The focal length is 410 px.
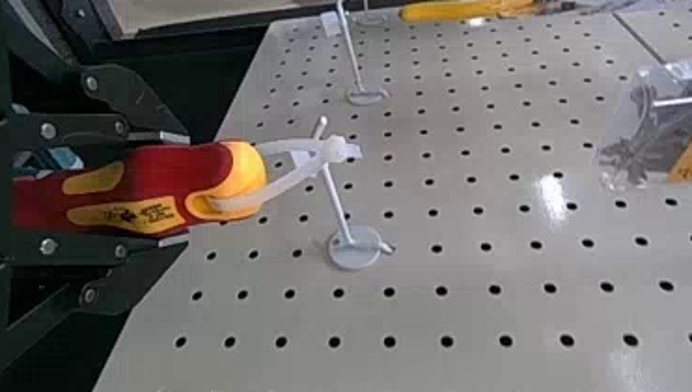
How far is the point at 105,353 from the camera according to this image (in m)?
0.24

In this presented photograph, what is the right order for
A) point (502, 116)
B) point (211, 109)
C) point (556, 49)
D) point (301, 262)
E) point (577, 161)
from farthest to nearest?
point (211, 109)
point (556, 49)
point (502, 116)
point (577, 161)
point (301, 262)

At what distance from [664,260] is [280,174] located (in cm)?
25.1

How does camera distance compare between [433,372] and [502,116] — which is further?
[502,116]

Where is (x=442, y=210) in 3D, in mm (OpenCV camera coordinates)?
(64, 9, 266)

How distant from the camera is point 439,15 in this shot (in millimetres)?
286

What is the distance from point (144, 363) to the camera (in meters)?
0.22

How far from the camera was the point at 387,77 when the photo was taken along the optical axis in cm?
39.4

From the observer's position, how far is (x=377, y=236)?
0.25 metres

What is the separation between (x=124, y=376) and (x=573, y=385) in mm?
225

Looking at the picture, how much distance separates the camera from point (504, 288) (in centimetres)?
22.1

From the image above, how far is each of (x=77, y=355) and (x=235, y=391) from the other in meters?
0.11

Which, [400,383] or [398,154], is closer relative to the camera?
[400,383]

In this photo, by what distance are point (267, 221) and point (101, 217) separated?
0.15 m

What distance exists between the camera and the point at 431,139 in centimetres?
31.9

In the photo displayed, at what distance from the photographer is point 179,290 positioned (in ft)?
0.83

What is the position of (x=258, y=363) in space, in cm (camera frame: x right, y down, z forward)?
(-4.5, 8.7, 21.2)

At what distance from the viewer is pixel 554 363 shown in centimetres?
19.0

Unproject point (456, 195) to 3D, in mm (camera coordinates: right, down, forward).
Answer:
(75, -1, 274)

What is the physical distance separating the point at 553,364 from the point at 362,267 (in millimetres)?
108

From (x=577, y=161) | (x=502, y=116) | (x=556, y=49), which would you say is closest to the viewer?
(x=577, y=161)

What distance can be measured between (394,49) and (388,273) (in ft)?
0.94

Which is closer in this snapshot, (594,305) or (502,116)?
(594,305)
